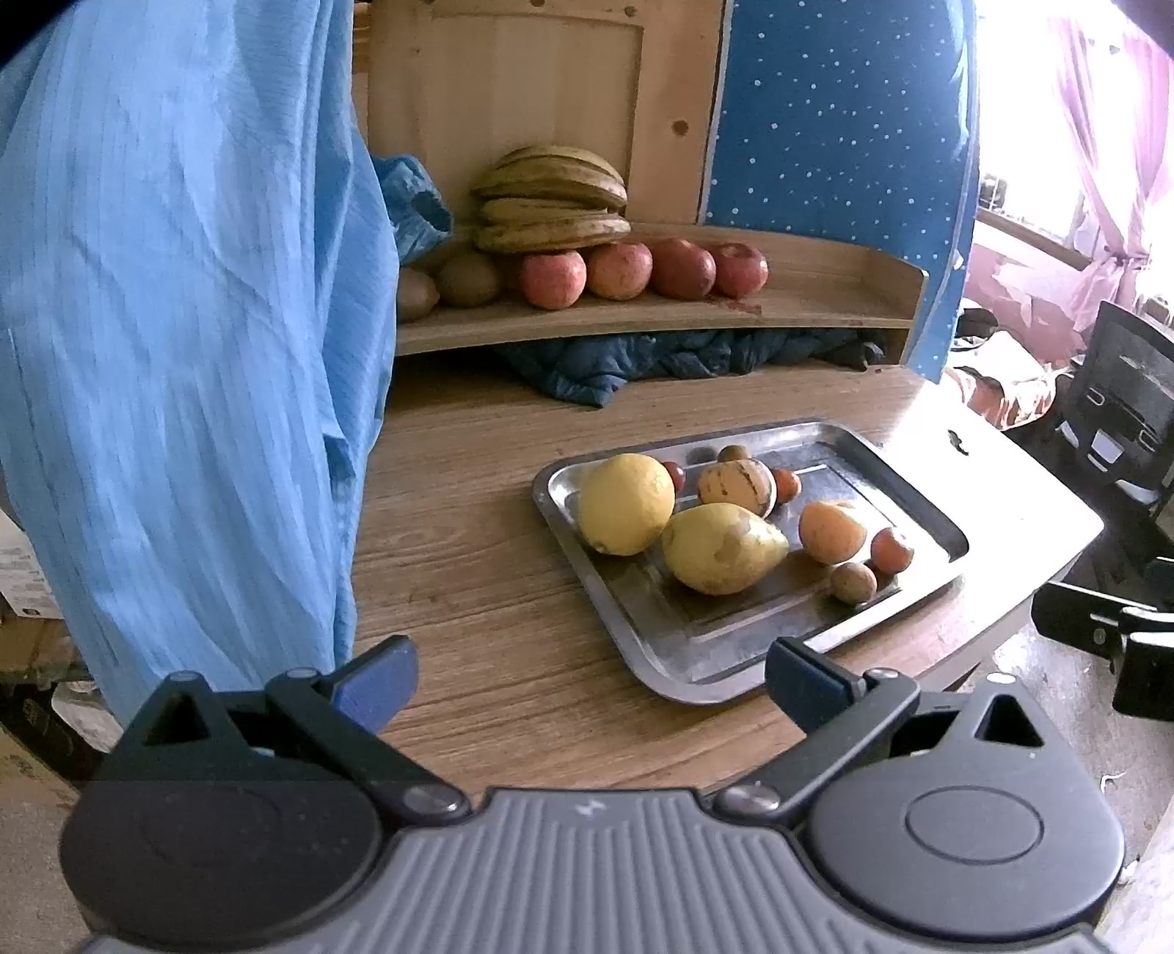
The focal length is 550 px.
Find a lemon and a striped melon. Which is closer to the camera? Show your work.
Lemon: pixel (626, 503), depth ≈ 29.8 cm
Striped melon: pixel (736, 486), depth ≈ 32.8 cm
Comparison: 29.8 < 32.8
Closer: lemon
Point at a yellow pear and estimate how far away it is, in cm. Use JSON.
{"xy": [723, 547], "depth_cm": 27.5}
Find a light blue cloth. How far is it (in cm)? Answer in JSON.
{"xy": [184, 331], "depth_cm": 15.9}
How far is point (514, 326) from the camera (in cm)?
43.1
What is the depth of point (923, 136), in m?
0.50
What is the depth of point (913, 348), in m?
0.71
